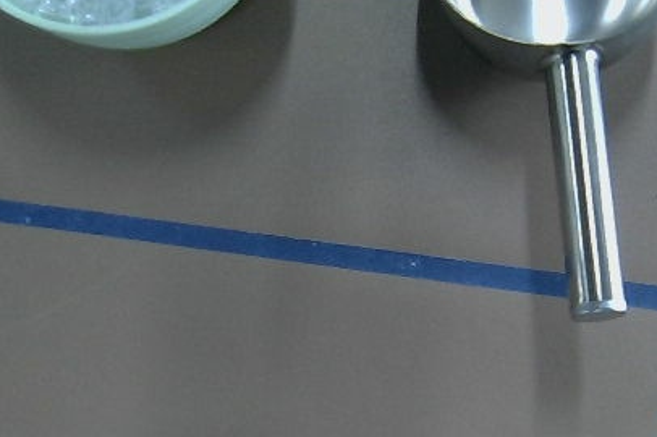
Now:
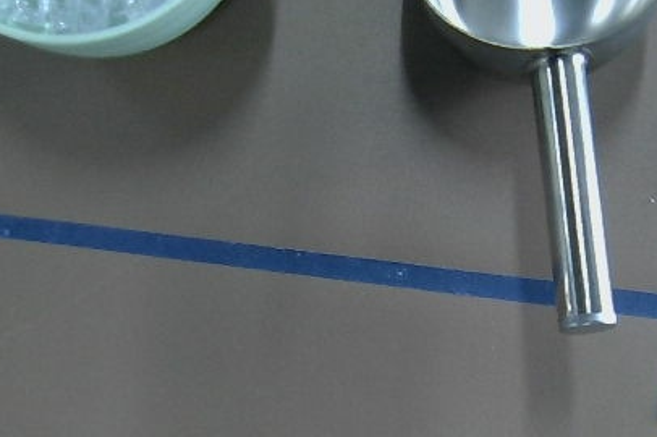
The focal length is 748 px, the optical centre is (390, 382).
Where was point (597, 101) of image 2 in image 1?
[608, 98]
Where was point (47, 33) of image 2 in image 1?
[73, 24]
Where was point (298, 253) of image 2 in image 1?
[314, 243]
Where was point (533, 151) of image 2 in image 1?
[544, 146]
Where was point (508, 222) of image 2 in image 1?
[520, 215]
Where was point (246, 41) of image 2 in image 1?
[266, 36]
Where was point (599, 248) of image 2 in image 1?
[610, 238]
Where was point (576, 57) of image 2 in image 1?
[589, 53]
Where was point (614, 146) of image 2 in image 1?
[623, 142]
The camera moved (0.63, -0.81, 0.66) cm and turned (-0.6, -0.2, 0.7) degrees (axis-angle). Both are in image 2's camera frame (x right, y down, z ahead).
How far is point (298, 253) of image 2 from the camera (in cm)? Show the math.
In image 1: (314, 243)
Lens distortion: small
Corrected for the turn = (314, 243) rotated by (0.6, 0.2, -0.7) degrees = (315, 236)
Disparity in x = 315 - 298 = 17 px
Pixels from centre = 315 - 390 = -75 px
Depth = (focal length * move right - pixels from centre * move ahead) / disparity = (748 * 0.63 - (-75) * 0.66) / 17 = (471.24 - (-49.5)) / 17 = 520.74 / 17 = 30.6 cm
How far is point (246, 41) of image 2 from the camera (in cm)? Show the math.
In image 1: (266, 36)
Lens distortion: small
Corrected for the turn = (266, 36) rotated by (0.6, 0.2, -0.7) degrees = (264, 28)
Disparity in x = 264 - 246 = 18 px
Pixels from centre = 264 - 390 = -126 px
Depth = (focal length * move right - pixels from centre * move ahead) / disparity = (748 * 0.63 - (-126) * 0.66) / 18 = (471.24 - (-83.16)) / 18 = 554.4 / 18 = 30.8 cm
